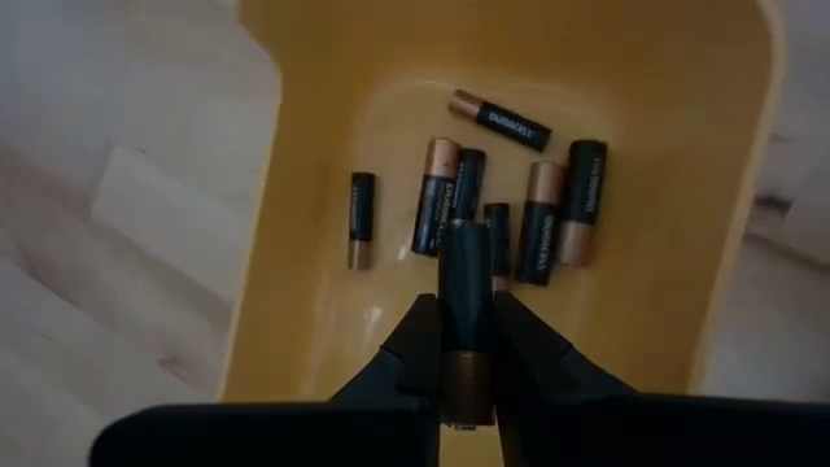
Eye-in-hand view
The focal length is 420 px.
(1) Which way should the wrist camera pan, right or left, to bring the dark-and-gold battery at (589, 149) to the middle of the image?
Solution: Right.
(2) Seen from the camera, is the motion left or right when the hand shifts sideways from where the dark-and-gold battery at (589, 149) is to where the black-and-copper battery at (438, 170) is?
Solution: Left.
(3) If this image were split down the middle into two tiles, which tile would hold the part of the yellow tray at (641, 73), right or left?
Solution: Right.
